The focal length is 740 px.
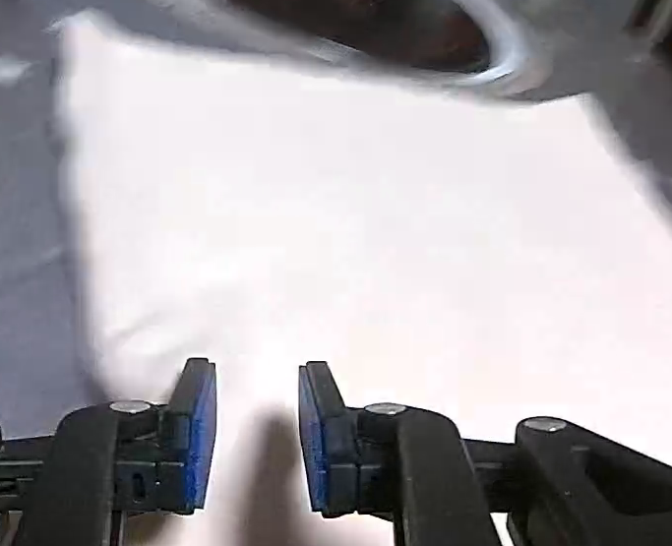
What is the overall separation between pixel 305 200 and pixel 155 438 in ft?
0.511

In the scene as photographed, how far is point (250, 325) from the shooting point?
0.670ft

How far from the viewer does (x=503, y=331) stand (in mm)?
243

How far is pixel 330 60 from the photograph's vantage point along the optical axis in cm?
37.0

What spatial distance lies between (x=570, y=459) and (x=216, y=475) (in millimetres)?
98

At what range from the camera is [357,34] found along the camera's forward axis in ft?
1.339

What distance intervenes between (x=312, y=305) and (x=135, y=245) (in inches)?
2.18

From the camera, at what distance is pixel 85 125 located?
0.776 ft

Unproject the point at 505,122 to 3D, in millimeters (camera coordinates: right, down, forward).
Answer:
(86, -74, 357)

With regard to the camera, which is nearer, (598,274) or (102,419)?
(102,419)

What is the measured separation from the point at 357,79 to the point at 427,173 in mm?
69

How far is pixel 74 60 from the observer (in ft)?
0.838

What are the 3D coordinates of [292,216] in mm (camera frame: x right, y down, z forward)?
(-14, -19, 246)

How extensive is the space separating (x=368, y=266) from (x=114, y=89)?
4.50 inches

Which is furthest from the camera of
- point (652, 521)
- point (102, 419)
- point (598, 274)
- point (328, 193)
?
point (598, 274)

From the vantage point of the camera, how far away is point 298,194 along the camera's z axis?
0.255m

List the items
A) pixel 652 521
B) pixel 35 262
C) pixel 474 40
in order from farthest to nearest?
pixel 474 40
pixel 35 262
pixel 652 521

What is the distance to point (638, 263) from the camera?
1.009ft

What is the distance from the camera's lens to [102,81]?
0.255 meters

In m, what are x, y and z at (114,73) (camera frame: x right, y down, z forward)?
(-0.084, -0.076, 0.262)

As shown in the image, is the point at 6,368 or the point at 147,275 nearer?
the point at 6,368

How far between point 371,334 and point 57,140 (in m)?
0.129

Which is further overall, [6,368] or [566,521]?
[6,368]
